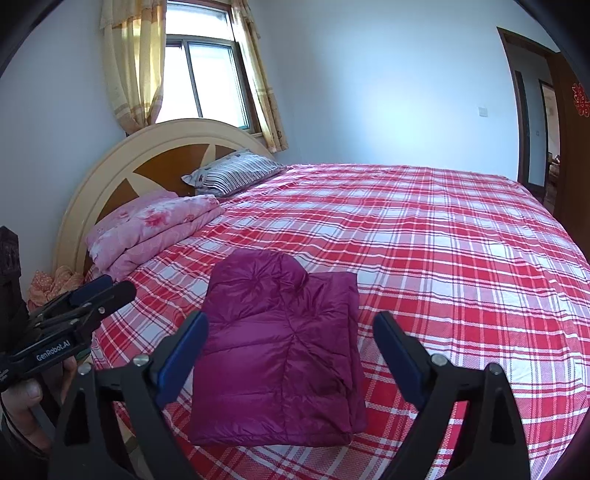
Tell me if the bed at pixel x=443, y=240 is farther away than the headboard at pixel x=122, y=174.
no

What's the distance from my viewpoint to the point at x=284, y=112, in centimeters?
215.0 centimeters

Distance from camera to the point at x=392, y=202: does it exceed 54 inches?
no

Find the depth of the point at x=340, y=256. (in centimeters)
51.8 centimeters

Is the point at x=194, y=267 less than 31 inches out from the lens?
yes

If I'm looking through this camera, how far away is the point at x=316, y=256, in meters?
0.541 meters

